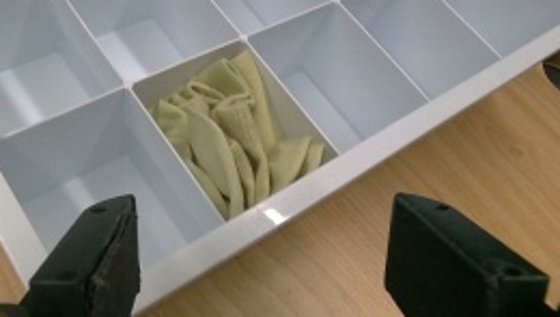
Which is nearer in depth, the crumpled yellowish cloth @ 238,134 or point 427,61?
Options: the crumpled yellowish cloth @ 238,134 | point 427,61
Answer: the crumpled yellowish cloth @ 238,134
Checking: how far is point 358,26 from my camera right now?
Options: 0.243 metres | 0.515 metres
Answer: 0.243 metres
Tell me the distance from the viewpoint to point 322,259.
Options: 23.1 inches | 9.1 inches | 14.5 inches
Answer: 9.1 inches
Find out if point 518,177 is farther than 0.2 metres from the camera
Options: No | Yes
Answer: Yes
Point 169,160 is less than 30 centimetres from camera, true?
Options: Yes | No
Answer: Yes
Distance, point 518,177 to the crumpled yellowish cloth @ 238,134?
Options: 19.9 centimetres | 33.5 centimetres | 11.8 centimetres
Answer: 19.9 centimetres
